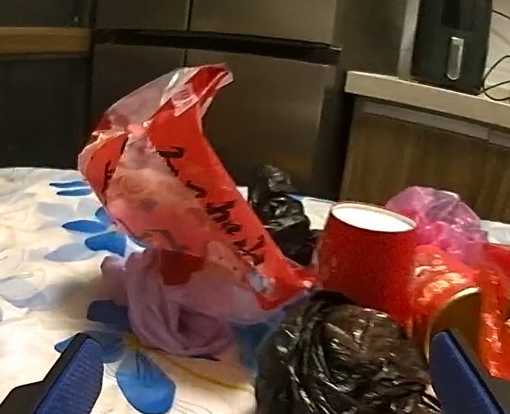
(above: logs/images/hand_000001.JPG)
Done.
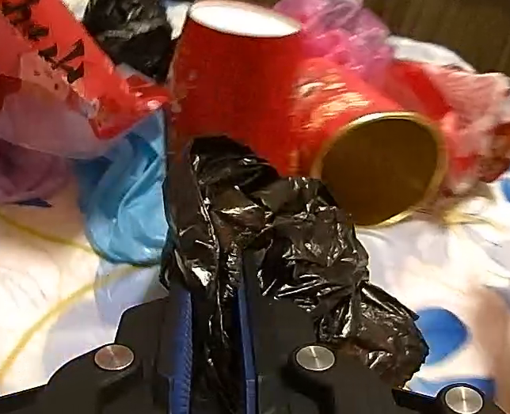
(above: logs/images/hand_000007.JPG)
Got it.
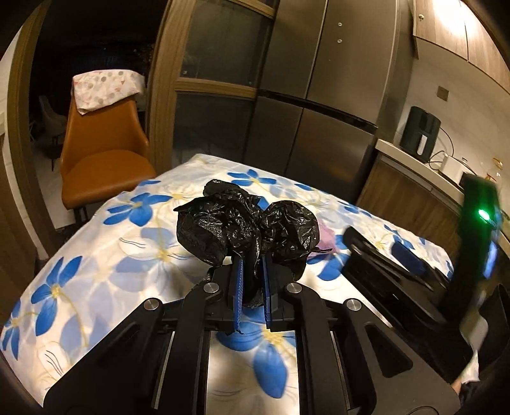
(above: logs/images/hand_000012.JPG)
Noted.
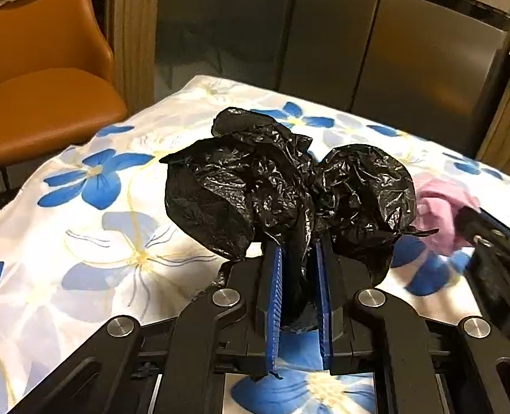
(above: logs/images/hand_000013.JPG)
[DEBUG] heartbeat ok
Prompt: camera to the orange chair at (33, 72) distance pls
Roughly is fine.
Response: about 860 mm

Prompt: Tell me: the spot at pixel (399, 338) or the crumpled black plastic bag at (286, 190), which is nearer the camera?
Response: the spot at pixel (399, 338)

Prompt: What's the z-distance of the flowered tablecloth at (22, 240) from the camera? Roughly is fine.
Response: about 203 mm

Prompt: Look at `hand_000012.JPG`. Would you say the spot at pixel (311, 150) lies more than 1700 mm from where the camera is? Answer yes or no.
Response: no

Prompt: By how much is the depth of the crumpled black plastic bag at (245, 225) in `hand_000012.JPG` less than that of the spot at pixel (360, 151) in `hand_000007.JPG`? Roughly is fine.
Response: 122 mm

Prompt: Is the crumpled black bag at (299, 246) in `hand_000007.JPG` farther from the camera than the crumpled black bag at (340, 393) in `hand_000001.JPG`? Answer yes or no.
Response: no

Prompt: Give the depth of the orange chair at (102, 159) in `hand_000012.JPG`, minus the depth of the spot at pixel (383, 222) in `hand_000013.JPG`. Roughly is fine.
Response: 637 mm

